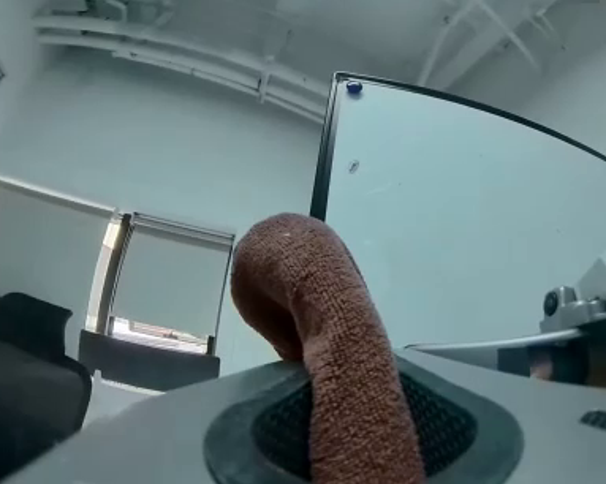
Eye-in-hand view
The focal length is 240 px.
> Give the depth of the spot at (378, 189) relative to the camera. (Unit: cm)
31.3 cm
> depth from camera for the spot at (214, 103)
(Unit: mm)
1757 mm
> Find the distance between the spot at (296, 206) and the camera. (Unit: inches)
71.6 in
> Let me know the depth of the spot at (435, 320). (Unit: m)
0.256 m
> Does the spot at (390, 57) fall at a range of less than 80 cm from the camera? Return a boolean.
false
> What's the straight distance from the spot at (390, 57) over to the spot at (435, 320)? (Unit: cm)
246.9 cm
